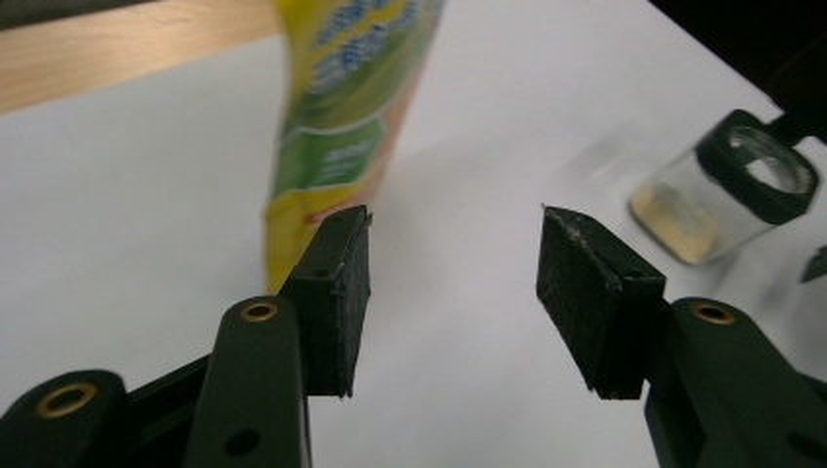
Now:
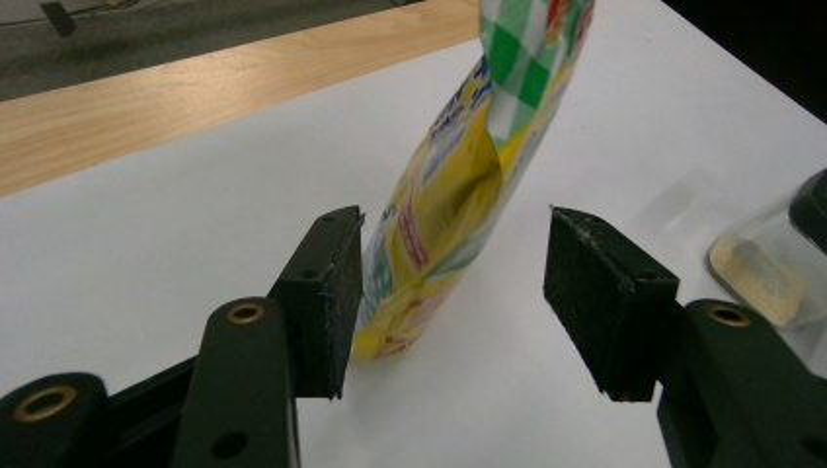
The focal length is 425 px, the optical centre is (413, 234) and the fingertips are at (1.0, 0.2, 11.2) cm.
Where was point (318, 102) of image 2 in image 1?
[248, 55]
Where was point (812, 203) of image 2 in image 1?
[722, 156]
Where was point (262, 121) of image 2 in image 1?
[188, 74]
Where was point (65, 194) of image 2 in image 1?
out of view
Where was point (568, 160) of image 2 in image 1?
[503, 115]
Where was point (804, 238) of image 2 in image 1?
[717, 186]
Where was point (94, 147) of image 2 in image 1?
[7, 99]
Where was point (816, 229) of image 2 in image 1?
[729, 178]
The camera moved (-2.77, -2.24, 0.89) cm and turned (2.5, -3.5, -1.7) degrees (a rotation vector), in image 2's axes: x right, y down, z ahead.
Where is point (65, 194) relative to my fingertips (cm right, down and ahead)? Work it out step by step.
In image 1: out of view, so can't triangulate
Depth by eye: about 22.4 cm
Right of the camera: about -18.6 cm
Down from the camera: about -2.1 cm
From the fingertips = (right, down, depth) - fingertips = (-18.6, -2.1, 22.4) - (1.0, 0.2, 11.2) = (-19.6, -2.3, 11.2) cm
Between the fingers? no
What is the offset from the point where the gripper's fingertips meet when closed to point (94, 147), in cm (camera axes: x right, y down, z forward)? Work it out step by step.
In image 1: (7, 99)
Lens distortion: small
Corrected for the turn = (7, 99) rotated by (-2.5, 3.5, 1.7) degrees = (62, 115)
Disparity in x = 62 - 94 = -32 px
Pixels from centre = 62 - 413 = -351 px
Depth = (focal length * move right - pixels from centre * move ahead) / disparity = (425 * (-2.77) - (-351) * 0.89) / (-32) = (-1177.25 - (-312.39)) / (-32) = -864.86 / (-32) = 27.0 cm
Right of the camera: about -20.5 cm
Down from the camera: about -5.6 cm
From the fingertips = (right, down, depth) - fingertips = (-20.5, -5.6, 27.0) - (1.0, 0.2, 11.2) = (-21.5, -5.8, 15.8) cm
Between the fingers? no
